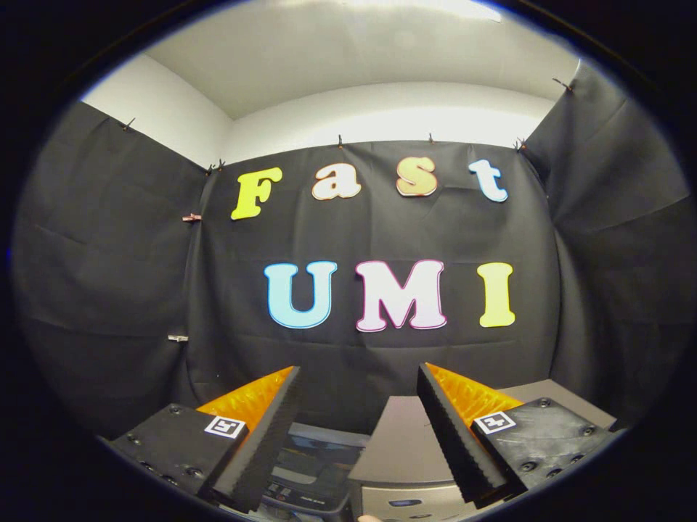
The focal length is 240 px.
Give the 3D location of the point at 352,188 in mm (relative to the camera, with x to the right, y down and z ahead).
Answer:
(16, -395, 1072)

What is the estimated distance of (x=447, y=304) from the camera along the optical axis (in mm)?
855

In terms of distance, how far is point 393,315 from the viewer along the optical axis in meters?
0.876

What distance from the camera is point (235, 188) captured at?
1.193 m

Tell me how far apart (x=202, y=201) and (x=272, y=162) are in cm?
49.9

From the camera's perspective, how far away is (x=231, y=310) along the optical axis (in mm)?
973

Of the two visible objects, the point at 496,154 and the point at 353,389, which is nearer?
the point at 353,389

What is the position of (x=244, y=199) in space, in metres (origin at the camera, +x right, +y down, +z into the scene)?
(-0.561, -0.386, 1.154)

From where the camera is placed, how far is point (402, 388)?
77.6 centimetres

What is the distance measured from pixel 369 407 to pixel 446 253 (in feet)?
2.573

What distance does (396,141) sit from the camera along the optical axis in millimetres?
1130

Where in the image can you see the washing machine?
(401, 453)

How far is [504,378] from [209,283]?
1.424m

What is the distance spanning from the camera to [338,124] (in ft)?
4.513

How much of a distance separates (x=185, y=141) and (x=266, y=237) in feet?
4.206

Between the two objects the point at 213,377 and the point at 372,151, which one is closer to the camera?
the point at 213,377

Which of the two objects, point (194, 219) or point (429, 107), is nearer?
point (194, 219)

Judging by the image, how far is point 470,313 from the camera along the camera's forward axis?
82.7cm
